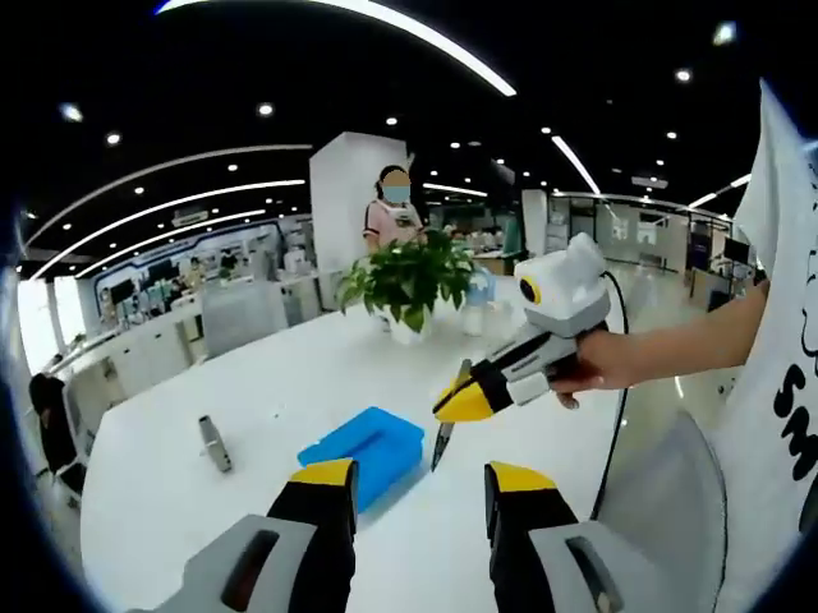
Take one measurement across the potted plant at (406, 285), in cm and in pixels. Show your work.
True size ≈ 22.8 cm
Endpoints: (381, 251), (430, 316)
Size in pixels = √((430 - 381)² + (316 - 251)²) = 81 px
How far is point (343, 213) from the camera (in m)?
2.88
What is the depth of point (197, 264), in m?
3.66
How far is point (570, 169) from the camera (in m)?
4.03
